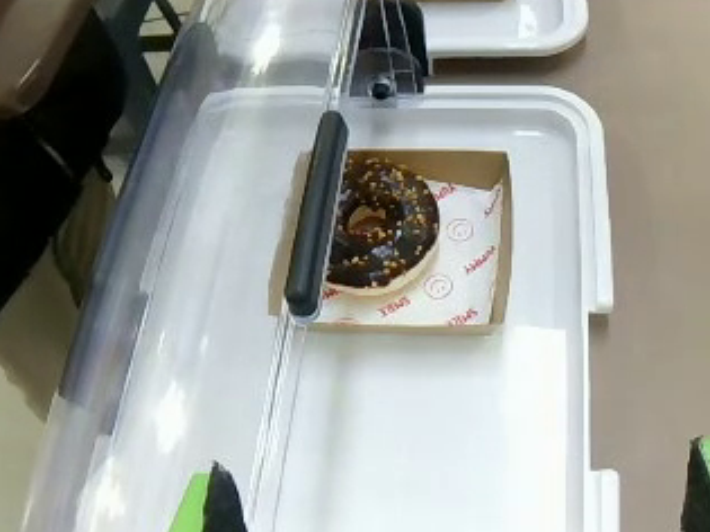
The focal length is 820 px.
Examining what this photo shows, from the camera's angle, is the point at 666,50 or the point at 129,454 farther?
the point at 666,50

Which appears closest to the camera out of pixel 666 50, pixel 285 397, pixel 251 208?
pixel 285 397

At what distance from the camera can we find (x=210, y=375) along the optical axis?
49.9cm

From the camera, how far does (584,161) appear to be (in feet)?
1.731

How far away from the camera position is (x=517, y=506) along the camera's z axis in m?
0.427

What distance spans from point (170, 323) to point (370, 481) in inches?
6.44

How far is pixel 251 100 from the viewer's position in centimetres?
59.6

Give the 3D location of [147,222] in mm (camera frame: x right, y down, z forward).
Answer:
(-141, -29, 544)

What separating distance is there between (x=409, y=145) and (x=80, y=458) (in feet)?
0.982

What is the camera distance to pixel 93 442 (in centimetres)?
46.7

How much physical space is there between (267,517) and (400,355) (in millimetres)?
125

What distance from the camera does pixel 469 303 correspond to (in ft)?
1.620

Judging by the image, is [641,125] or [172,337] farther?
[641,125]

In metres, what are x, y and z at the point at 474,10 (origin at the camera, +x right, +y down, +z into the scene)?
(0.096, -0.206, 0.633)

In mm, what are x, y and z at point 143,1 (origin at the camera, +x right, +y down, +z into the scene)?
(-444, -544, 1596)

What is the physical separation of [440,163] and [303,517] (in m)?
0.246

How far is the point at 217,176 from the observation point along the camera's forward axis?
56.7cm

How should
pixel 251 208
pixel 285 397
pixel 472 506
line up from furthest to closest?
pixel 251 208, pixel 285 397, pixel 472 506

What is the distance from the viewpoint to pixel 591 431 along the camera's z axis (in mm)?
453

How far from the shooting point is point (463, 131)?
22.08 inches

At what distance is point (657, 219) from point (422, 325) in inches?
7.12

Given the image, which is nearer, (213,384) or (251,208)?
(213,384)

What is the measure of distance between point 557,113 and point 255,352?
26.3cm
